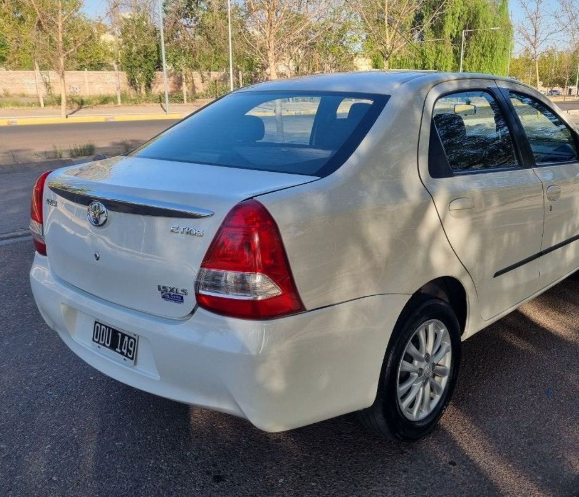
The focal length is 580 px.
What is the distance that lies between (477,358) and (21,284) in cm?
376

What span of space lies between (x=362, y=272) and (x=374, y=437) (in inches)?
39.2

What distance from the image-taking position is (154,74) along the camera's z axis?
39625 millimetres

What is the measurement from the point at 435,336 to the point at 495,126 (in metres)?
1.36

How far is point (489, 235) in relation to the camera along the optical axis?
2939 millimetres

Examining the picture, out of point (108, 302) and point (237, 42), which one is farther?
point (237, 42)

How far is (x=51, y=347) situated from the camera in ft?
12.5

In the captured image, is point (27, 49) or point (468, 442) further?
point (27, 49)

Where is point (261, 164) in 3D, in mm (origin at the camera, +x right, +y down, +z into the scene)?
(-127, -378, 2611)

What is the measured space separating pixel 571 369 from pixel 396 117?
6.46 ft

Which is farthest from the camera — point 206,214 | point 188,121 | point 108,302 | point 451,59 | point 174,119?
point 451,59

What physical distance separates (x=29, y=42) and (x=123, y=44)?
9.98 metres

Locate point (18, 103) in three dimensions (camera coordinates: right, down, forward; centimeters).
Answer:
(-1587, -851, 3406)

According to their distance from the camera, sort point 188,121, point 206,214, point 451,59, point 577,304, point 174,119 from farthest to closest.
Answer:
1. point 451,59
2. point 174,119
3. point 577,304
4. point 188,121
5. point 206,214

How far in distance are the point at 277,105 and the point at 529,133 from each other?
157 centimetres

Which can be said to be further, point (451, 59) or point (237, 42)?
point (451, 59)

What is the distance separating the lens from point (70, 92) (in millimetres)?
36406

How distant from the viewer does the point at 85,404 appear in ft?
10.3

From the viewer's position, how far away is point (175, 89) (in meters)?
42.0

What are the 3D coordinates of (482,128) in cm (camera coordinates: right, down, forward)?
(109, -68, 328)

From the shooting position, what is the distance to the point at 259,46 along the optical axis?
2003 centimetres

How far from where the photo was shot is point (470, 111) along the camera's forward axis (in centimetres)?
323

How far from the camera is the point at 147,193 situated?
2.30 meters
